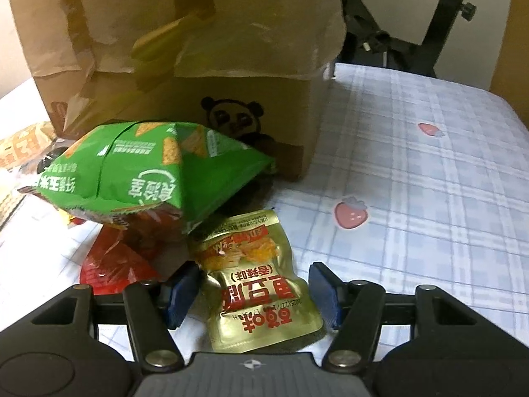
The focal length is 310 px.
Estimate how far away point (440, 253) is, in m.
0.19
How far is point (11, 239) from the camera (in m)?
0.22
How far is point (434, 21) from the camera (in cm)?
68.1
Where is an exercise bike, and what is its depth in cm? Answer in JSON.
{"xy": [401, 52], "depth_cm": 86.0}
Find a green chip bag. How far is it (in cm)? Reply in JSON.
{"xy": [154, 176], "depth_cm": 14.2}
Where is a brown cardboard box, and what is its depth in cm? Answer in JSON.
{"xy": [209, 20], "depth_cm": 17.0}
